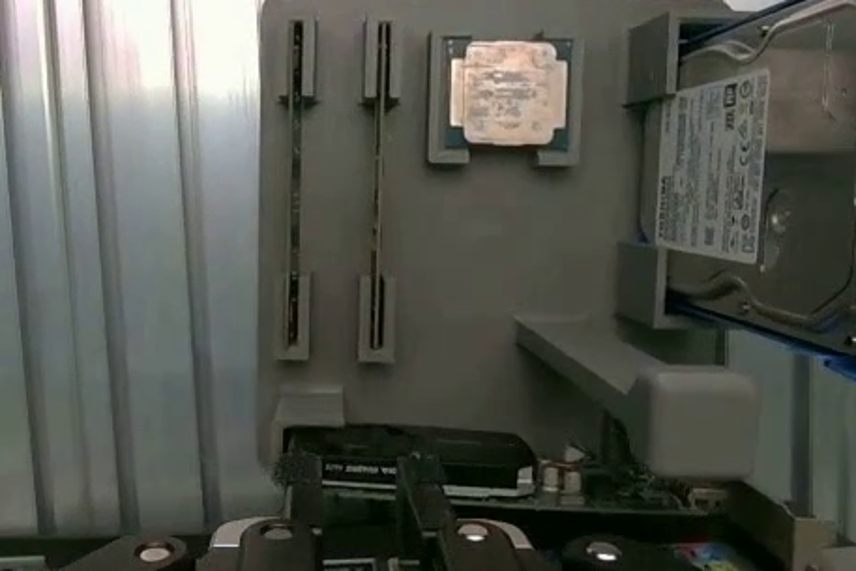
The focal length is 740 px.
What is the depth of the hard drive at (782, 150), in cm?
23.0
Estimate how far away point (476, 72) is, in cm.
31.0
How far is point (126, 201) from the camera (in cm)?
33.7
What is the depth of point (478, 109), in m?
0.311
